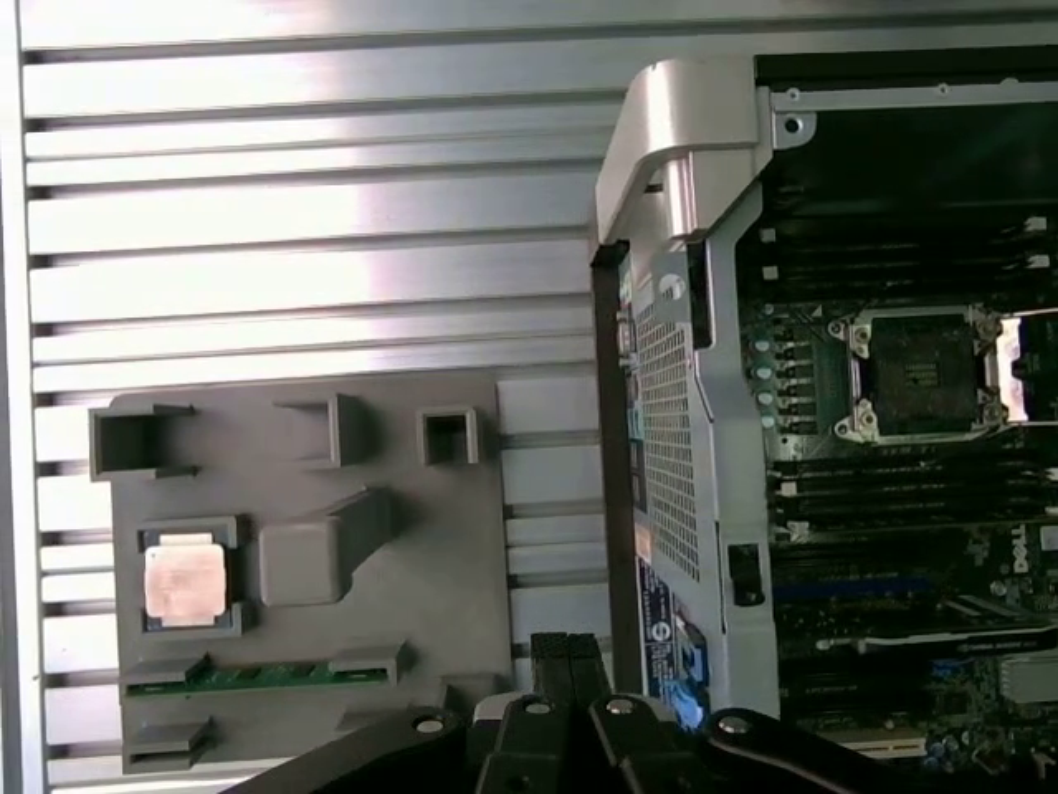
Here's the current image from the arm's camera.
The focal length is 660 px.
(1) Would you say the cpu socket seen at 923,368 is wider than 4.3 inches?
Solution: No.
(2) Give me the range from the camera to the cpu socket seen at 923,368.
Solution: 14.2 inches.
